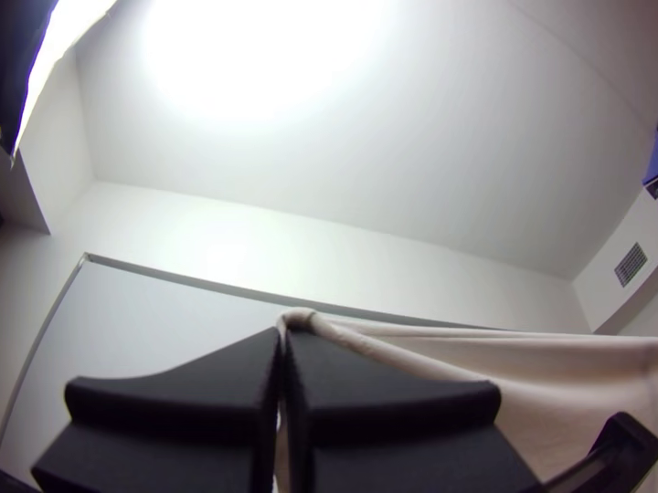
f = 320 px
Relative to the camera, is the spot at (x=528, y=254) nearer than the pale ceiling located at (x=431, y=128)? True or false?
False.
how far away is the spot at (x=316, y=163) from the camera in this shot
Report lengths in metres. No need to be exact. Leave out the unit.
1.05
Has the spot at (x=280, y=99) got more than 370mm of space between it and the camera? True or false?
True.
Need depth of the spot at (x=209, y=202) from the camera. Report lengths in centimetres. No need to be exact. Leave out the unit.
119
